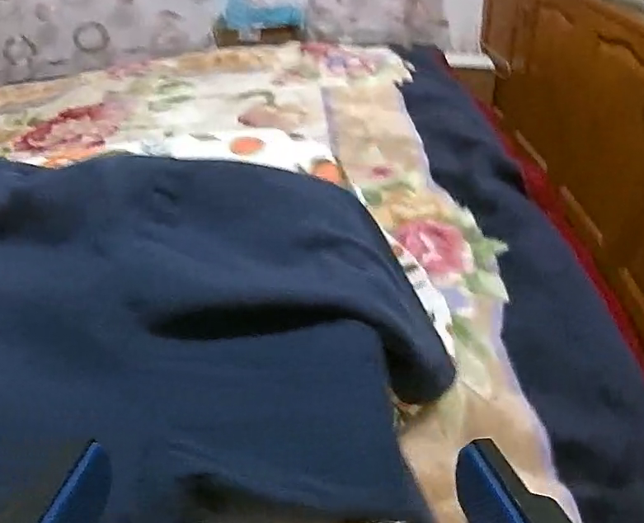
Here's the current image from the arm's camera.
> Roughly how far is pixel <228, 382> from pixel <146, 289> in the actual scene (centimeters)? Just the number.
5.9
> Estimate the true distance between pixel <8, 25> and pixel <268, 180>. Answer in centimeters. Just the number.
208.3
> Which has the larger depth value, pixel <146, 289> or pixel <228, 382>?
pixel <146, 289>
